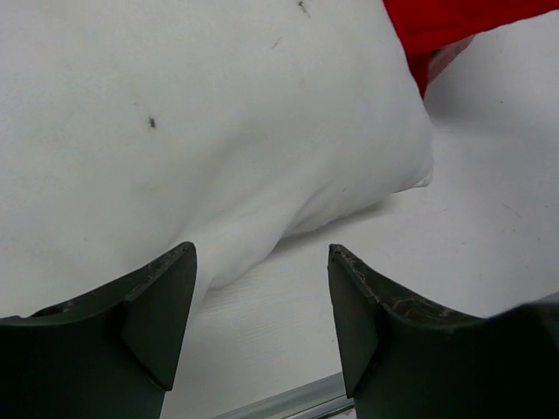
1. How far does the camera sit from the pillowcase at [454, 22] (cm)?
32.4 cm, roughly.
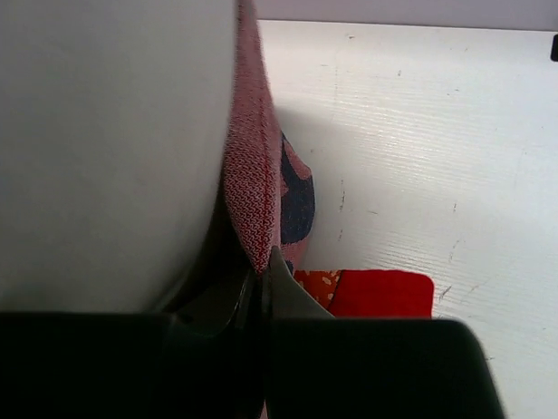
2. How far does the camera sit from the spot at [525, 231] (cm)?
31.1 cm, roughly.
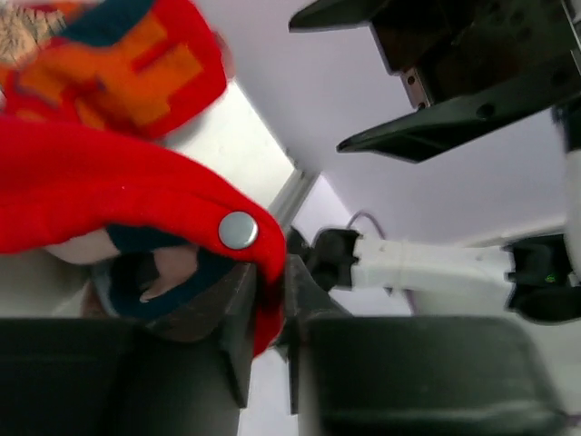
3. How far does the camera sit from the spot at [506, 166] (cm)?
64.1 cm, roughly.
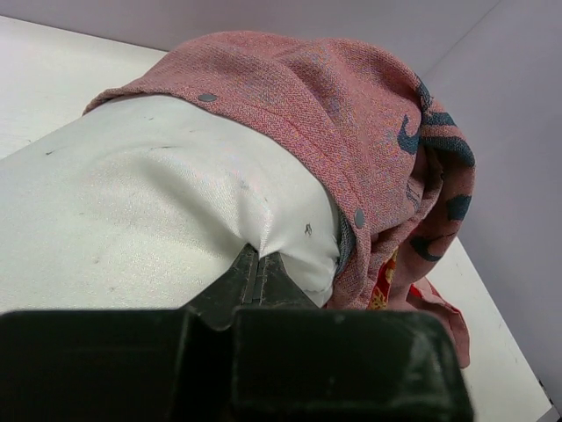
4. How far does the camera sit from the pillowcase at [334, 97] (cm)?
23.1 cm, roughly.
